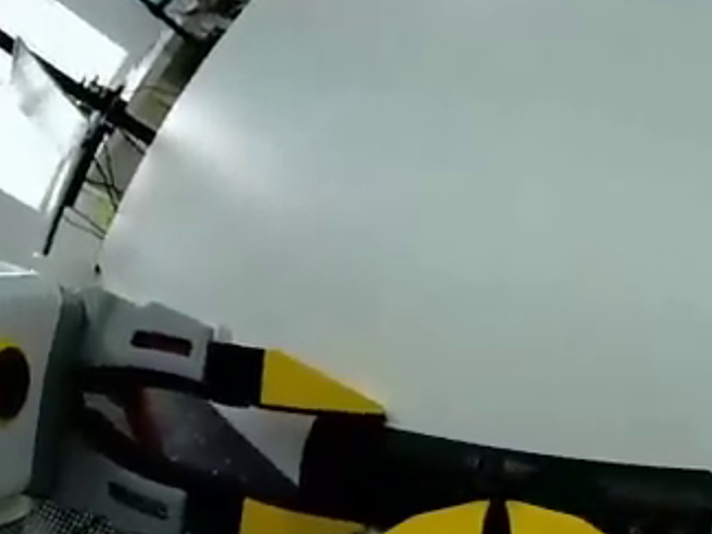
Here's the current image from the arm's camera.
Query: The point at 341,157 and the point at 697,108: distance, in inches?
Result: 7.9
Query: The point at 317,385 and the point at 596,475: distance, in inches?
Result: 3.7
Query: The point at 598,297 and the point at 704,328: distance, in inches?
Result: 1.5
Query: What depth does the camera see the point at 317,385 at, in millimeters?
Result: 156
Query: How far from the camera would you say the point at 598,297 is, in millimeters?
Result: 137
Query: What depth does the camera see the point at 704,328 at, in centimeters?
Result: 10.8
